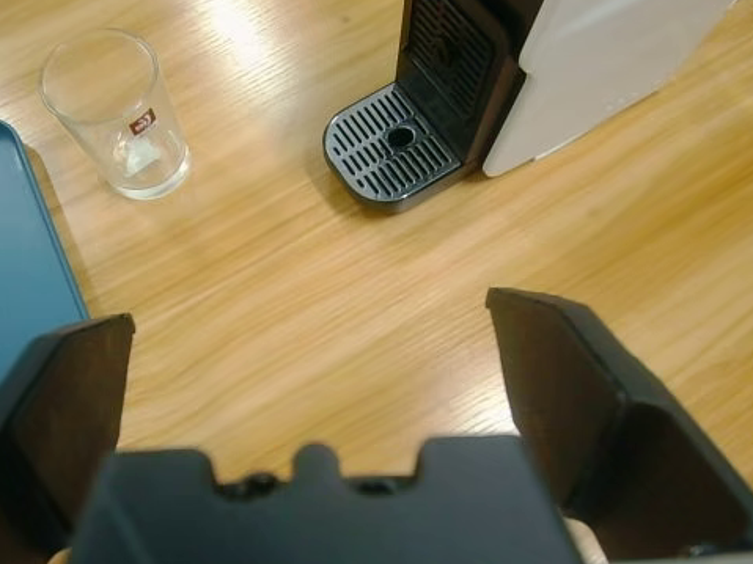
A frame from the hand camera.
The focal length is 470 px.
Prompt: right or left: where does the red logo have to go to get to the drip tray seen at column 384, row 150?
[a] left
[b] right
Response: b

Prompt: Is the drip tray seen at column 384, row 150 too wide for a parallel gripper with a 4 cm stroke?
[a] Yes
[b] No
Response: a

